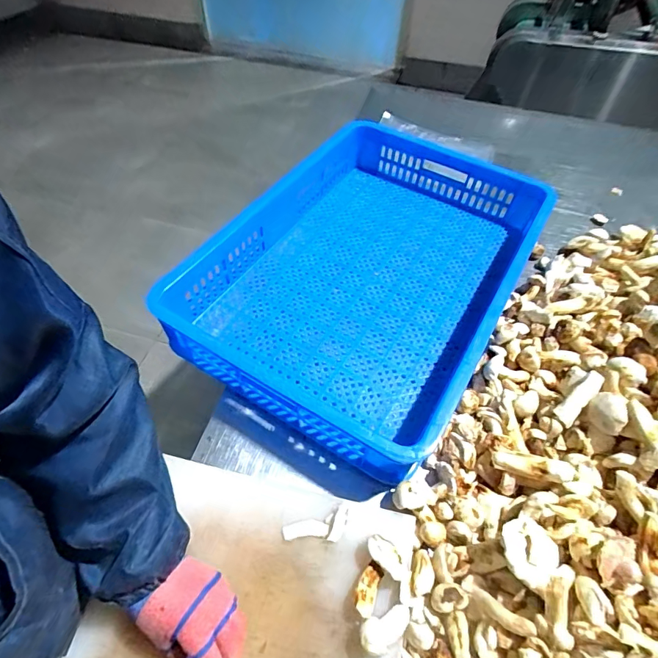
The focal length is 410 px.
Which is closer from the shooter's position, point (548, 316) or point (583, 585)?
point (583, 585)

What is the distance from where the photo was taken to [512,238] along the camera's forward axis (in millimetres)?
772

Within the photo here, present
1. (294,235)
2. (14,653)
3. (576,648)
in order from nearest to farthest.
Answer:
(14,653) < (576,648) < (294,235)

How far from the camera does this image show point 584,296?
2.071 feet

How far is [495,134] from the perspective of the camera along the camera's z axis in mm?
1179

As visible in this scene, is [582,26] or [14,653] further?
[582,26]

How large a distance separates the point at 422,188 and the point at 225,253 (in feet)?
1.481

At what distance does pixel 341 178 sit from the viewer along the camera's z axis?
2.874 feet

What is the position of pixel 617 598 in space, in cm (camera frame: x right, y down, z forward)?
(26.6, 24.8, 38.2)

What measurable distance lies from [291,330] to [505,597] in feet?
1.397

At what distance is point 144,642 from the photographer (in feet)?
1.320

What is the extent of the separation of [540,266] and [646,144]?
1.702 feet

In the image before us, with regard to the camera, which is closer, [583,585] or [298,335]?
[583,585]

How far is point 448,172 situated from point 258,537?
71.4 centimetres

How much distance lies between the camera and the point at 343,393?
0.586 m

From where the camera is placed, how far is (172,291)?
56.4 centimetres

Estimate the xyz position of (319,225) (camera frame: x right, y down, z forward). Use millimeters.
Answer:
(-19, -199, 798)

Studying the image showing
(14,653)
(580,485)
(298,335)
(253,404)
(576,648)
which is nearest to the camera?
(14,653)

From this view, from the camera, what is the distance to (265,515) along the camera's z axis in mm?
472

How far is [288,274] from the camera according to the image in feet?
2.367

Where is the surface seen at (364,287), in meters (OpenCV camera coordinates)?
(0.061, -0.071, 0.704)

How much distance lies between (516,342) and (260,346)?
38.1 centimetres

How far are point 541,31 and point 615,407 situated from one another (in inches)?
50.71
